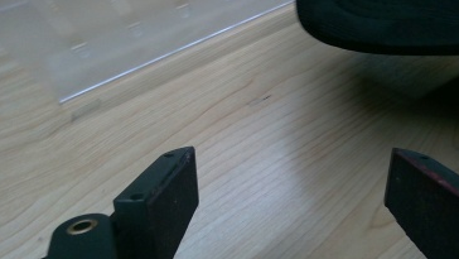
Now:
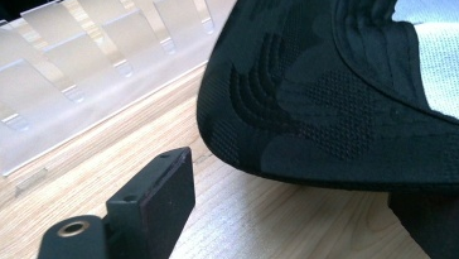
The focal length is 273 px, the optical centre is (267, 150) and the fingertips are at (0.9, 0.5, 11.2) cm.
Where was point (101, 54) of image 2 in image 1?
out of view
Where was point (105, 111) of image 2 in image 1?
[158, 52]
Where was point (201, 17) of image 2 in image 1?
out of view
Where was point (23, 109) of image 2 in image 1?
[89, 36]
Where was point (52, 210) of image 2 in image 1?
[107, 136]
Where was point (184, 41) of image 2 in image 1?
out of view
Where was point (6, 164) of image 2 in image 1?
[63, 93]
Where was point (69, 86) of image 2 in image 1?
[135, 22]
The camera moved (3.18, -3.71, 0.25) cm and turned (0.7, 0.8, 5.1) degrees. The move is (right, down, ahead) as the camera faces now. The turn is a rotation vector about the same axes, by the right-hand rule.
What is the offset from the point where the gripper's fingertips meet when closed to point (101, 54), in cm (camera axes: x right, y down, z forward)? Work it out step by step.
Match in image 1: out of view, so can't triangulate
Depth ≈ 18.9 cm
Right of the camera = (x − centre x) × depth / focal length = (101 − 267) × 18.9 / 273 = -11.5 cm
Down from the camera = (y − centre y) × depth / focal length = (54 − 150) × 18.9 / 273 = -6.6 cm
Offset = (right, down, depth) − fingertips = (-11.5, -6.6, 18.9) − (0.9, 0.5, 11.2) = (-12.4, -7.1, 7.7) cm
If I closed now, would that point be between the fingertips? no
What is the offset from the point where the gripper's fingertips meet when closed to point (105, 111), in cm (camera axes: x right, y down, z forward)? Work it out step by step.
Match in image 1: (158, 52)
Lens distortion: small
Corrected for the turn = (158, 52) rotated by (-0.7, -0.8, -5.1) degrees = (146, 65)
Disparity in y = 65 − 111 = -46 px
Pixels from centre = 65 − 150 = -85 px
Depth = (focal length × move down − pixels from centre × move ahead) / disparity = (273 × (-3.71) − (-85) × 0.25) / (-46) = (-1012.83 − (-21.25)) / (-46) = -991.58 / (-46) = 21.6 cm
Right of the camera = (x − centre x) × depth / focal length = (105 − 267) × 21.6 / 273 = -12.8 cm
Down from the camera = (y − centre y) × depth / focal length = (111 − 150) × 21.6 / 273 = -3.1 cm
Offset = (right, down, depth) − fingertips = (-12.8, -3.1, 21.6) − (0.9, 0.5, 11.2) = (-13.7, -3.6, 10.4) cm
If I closed now, would that point be between the fingertips? no
